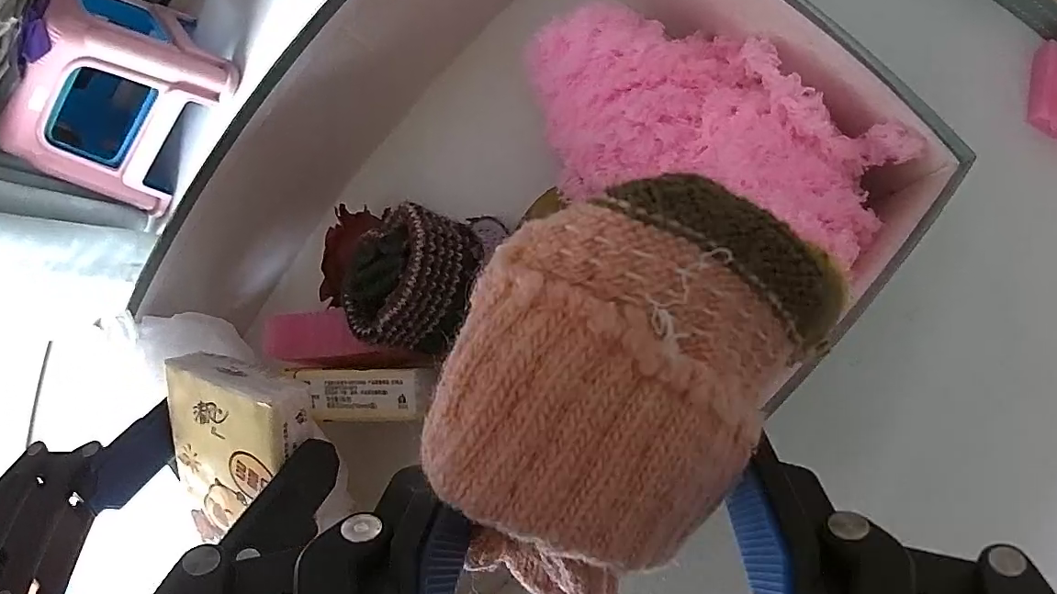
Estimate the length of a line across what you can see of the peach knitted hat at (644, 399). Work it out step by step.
Actual size ≈ 5.1 cm
Edges: (474, 294), (747, 462)
Size in pixels = √((747 - 474)² + (462 - 294)²) = 321 px
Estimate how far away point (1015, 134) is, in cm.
22.0
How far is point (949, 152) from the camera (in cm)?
14.4
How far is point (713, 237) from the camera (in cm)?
8.9
